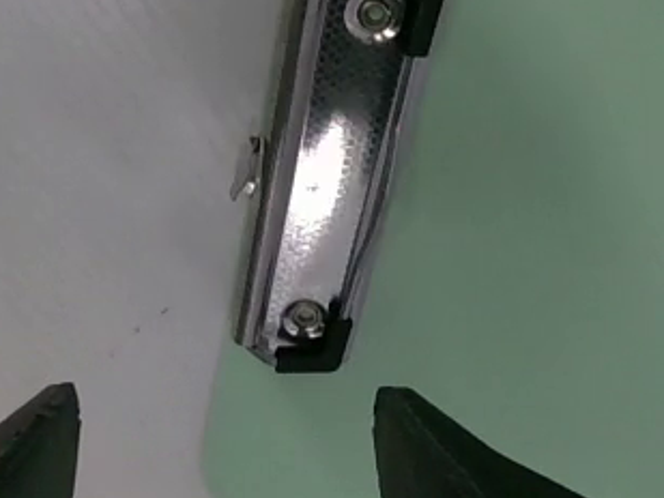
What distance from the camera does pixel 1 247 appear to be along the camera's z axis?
187mm

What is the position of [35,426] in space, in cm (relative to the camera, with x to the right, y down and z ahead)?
(-4.2, 2.5, 11.6)

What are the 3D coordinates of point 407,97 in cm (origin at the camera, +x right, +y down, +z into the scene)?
(1.4, -2.9, 16.5)

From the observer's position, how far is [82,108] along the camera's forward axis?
169 millimetres

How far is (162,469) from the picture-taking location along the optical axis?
0.228m

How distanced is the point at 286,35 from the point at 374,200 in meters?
0.039

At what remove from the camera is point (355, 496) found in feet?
0.767

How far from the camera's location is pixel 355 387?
0.211m

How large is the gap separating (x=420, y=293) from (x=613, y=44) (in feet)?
0.216

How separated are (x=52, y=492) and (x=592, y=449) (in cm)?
15.0

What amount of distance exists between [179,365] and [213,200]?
0.160 feet

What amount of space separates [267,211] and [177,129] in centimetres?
2.5

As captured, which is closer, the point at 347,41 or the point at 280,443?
the point at 347,41

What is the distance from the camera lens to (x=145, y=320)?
0.653ft

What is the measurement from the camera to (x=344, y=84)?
0.530ft

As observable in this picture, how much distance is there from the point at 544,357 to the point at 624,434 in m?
0.035

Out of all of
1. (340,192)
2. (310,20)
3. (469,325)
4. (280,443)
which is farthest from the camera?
(280,443)

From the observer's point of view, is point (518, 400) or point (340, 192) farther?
point (518, 400)

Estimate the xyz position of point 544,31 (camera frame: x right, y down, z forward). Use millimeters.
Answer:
(39, -40, 163)

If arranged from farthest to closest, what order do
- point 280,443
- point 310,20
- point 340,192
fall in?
point 280,443, point 340,192, point 310,20

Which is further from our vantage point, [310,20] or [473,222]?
[473,222]

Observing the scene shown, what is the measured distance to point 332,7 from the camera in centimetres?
15.2

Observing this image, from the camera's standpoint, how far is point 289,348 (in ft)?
0.639
